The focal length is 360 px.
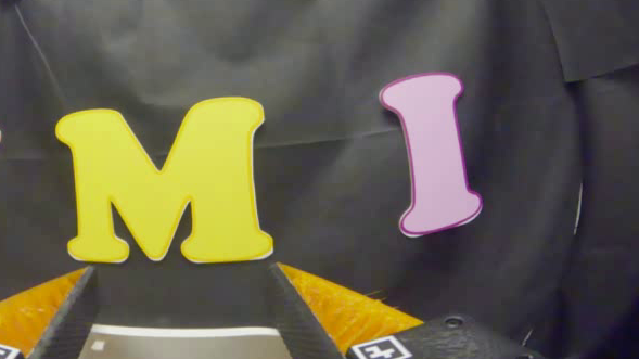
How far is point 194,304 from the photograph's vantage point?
1.710ft

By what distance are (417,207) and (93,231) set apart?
534mm

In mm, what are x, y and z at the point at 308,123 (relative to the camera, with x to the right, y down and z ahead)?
(-16, -99, 537)

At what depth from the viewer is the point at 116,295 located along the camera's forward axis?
1.615 feet

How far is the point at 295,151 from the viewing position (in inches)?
21.00

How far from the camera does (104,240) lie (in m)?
0.478

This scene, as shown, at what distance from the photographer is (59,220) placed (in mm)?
455

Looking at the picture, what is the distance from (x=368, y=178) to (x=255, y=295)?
0.275 metres

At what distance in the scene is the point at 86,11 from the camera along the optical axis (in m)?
0.434

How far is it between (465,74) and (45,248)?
32.71 inches

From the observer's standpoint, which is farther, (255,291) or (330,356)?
(255,291)

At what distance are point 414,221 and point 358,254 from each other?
11.0cm

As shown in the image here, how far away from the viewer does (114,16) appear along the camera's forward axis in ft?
1.480

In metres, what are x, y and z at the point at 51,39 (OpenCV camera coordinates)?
(-0.460, -0.276, 0.420)

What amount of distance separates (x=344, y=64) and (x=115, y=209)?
1.531 feet

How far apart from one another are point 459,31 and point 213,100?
48.5cm

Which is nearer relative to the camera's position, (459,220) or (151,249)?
(151,249)

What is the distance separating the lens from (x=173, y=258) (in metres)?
0.509

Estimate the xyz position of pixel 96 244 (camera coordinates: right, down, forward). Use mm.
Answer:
(-352, 140, 474)

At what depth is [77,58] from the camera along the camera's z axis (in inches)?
17.22
